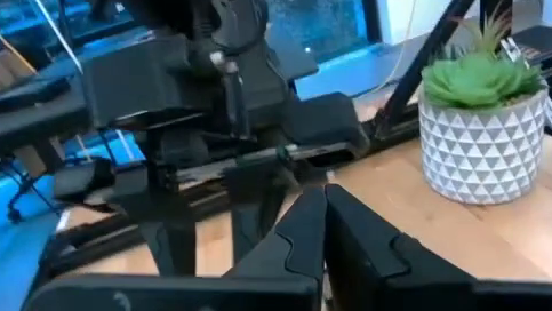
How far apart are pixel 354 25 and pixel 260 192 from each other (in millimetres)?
3262

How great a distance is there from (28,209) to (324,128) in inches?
102.86

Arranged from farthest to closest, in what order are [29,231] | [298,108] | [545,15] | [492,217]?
1. [545,15]
2. [29,231]
3. [492,217]
4. [298,108]

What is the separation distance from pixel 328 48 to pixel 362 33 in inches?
13.31

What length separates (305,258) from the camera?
2.51 inches

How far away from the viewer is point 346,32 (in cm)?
319.7

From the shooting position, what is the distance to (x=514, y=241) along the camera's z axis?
14.97 inches

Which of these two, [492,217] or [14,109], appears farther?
[14,109]

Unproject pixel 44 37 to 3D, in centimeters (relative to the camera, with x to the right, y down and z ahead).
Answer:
(-157.6, -80.5, 247.2)

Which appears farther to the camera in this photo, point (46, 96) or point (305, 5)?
point (305, 5)

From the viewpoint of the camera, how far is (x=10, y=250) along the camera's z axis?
1980mm

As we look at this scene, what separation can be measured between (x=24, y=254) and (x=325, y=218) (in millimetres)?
2311

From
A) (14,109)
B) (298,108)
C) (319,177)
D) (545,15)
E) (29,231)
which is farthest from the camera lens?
(545,15)

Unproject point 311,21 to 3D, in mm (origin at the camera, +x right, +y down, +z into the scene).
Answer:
(301, -1138, 3080)

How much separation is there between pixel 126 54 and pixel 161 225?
10.7 cm

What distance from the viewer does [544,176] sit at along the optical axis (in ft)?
1.453

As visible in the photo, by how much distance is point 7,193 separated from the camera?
256.2 centimetres

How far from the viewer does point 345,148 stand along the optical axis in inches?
8.54

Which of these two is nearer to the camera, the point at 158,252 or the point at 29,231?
the point at 158,252

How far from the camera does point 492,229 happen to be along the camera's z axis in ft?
1.316

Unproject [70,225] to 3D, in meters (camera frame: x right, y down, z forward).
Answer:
(-0.330, 0.112, 0.598)

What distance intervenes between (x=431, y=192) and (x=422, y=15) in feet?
10.221

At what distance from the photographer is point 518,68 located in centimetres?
37.0
